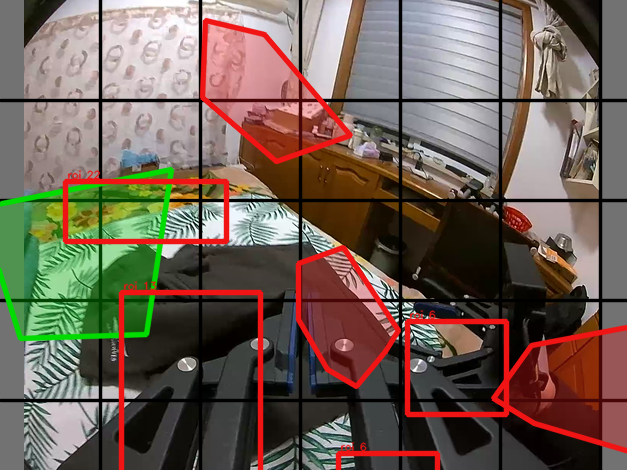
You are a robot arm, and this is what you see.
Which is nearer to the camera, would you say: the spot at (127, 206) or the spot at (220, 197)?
The spot at (127, 206).

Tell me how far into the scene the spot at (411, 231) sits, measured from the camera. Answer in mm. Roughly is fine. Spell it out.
One thousand four hundred fifty-one millimetres.

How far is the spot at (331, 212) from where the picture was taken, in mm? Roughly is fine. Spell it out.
One thousand five hundred twenty-one millimetres.

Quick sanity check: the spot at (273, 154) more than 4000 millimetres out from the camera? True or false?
False.

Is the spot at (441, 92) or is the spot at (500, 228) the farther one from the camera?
The spot at (441, 92).

